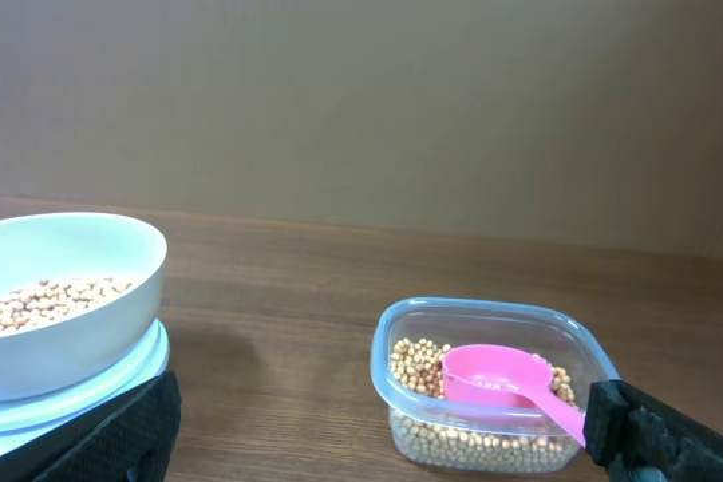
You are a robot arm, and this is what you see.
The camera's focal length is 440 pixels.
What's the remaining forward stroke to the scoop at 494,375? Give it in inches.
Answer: approx. 7.1 in
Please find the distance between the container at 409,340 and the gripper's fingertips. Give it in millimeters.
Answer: approx. 247 mm
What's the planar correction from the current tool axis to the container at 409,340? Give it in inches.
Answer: 0.5 in right; 5.5 in down
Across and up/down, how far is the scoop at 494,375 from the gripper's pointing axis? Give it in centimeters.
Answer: 7.6 cm right; 15.5 cm down
